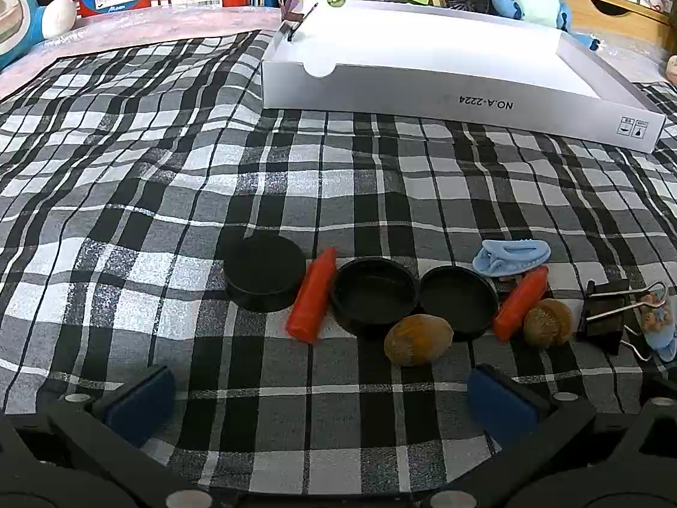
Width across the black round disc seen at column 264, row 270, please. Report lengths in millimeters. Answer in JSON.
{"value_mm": 31}

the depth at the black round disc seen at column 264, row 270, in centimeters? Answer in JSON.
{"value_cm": 17.4}

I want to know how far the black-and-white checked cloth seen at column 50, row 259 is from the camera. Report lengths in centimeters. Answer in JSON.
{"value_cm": 18.0}

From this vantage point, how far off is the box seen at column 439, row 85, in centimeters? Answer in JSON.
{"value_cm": 26.0}

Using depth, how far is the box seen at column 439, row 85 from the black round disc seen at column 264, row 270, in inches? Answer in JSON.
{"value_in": 6.8}

